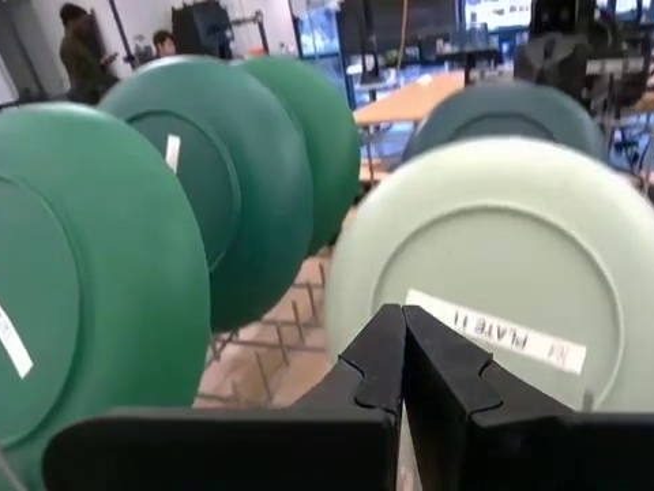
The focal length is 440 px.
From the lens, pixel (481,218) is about 0.213 m away.
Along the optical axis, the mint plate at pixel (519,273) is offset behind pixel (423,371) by 0.124 m.
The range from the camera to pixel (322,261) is 0.615 m.
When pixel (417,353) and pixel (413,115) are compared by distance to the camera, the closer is pixel (417,353).
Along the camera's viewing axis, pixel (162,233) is 0.240 m out.
